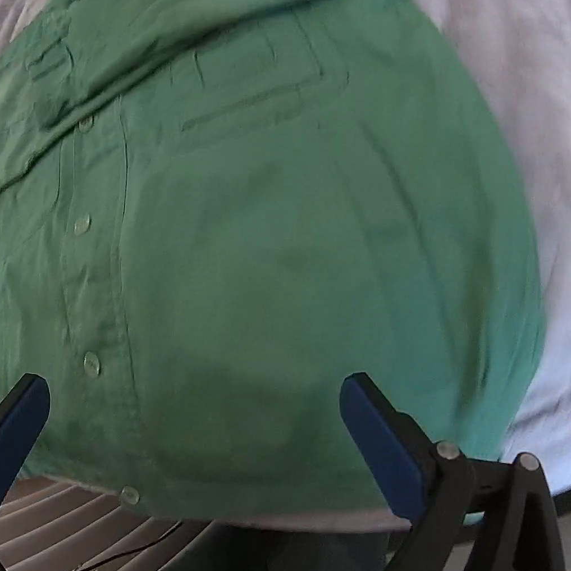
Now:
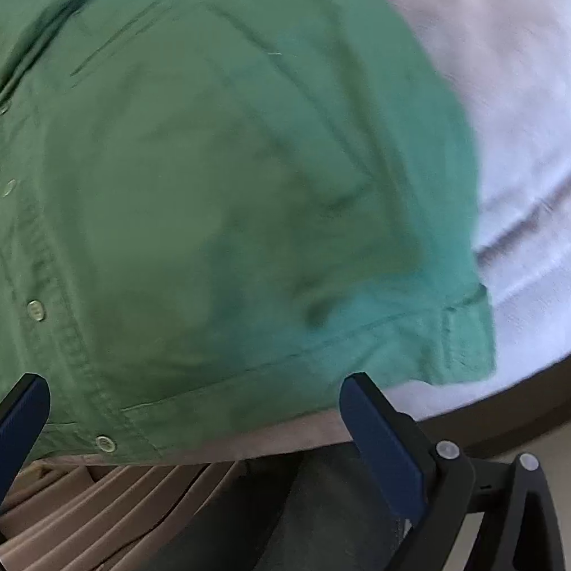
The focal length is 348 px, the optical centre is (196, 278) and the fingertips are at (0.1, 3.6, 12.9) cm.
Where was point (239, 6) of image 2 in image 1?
[390, 140]
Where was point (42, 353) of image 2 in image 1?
[89, 404]
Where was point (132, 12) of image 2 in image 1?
[264, 83]
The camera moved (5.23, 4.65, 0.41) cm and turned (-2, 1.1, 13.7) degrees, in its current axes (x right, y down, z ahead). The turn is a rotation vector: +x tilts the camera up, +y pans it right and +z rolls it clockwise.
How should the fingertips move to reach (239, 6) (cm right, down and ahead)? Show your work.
Same point in image 1: (390, 140)
Lens distortion: too large to triangulate
Depth by eye ~ 14.0 cm
Right of the camera ~ 2.3 cm
Down from the camera ~ -14.3 cm
Offset = (right, down, depth) - fingertips = (2.3, -14.3, 14.0) - (0.1, 3.6, 12.9) = (2.2, -17.9, 1.1) cm
Is that point where the fingertips would close? no
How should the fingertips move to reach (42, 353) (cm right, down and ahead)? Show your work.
Same point in image 1: (89, 404)
Lens distortion: too large to triangulate
Depth by eye ~ 23.6 cm
Right of the camera ~ -11.4 cm
Down from the camera ~ 5.5 cm
Offset = (right, down, depth) - fingertips = (-11.4, 5.5, 23.6) - (0.1, 3.6, 12.9) = (-11.5, 1.9, 10.7) cm
Is that point where the fingertips would close? no
